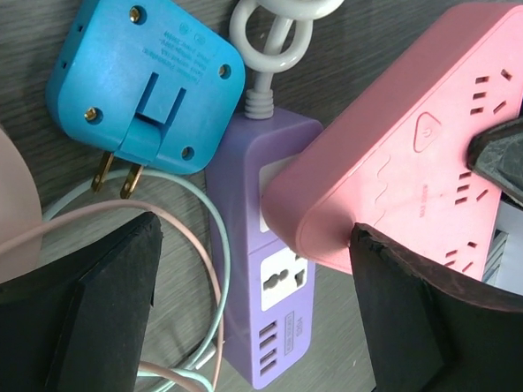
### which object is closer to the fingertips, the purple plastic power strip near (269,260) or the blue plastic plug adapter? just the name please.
The purple plastic power strip

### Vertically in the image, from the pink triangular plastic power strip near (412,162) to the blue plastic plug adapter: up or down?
Up

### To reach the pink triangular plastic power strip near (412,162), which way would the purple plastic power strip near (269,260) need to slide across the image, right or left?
Right

